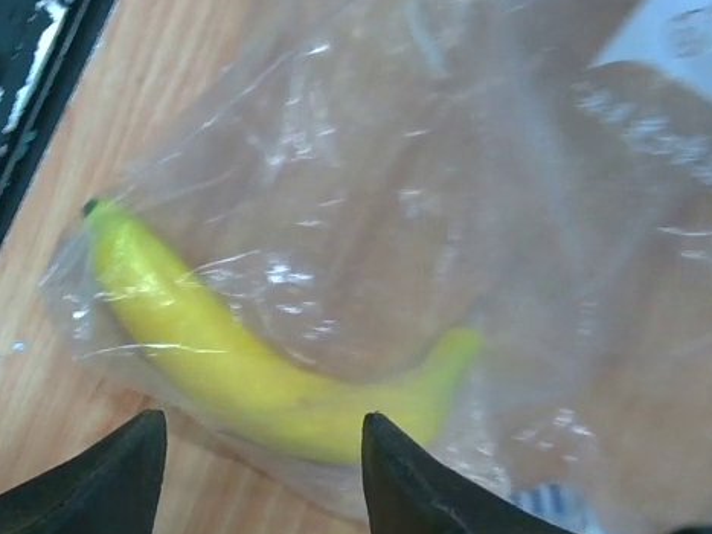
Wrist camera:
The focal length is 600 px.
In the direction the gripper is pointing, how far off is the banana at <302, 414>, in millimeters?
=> 52 millimeters.
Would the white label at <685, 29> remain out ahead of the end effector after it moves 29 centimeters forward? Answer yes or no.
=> No.
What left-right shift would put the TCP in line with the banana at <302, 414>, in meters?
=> Right 0.013 meters.
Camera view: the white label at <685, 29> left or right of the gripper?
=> Right.
